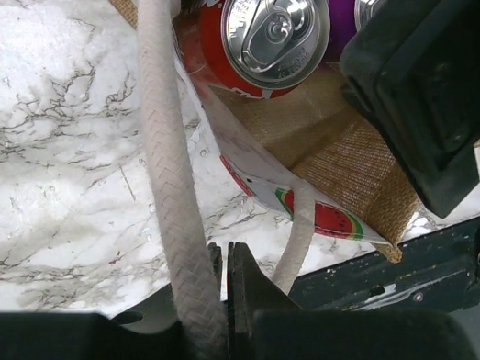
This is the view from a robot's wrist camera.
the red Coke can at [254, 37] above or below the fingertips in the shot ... above
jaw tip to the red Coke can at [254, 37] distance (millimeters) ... 95
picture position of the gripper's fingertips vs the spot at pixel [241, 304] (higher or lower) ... higher
